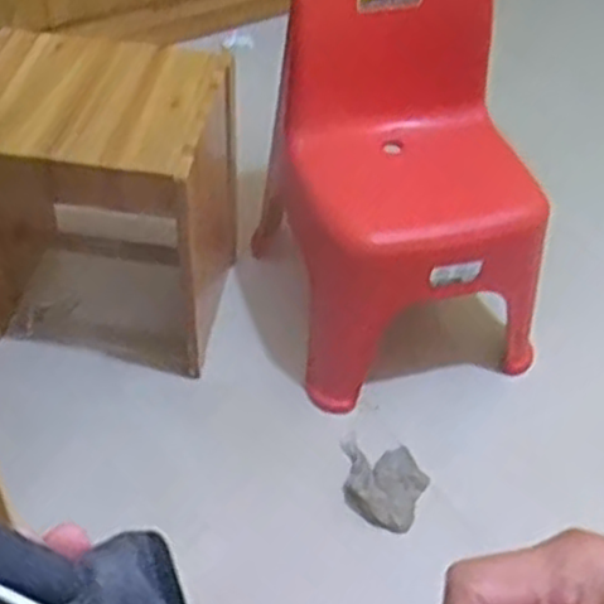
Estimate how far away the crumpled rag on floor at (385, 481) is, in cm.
132.6
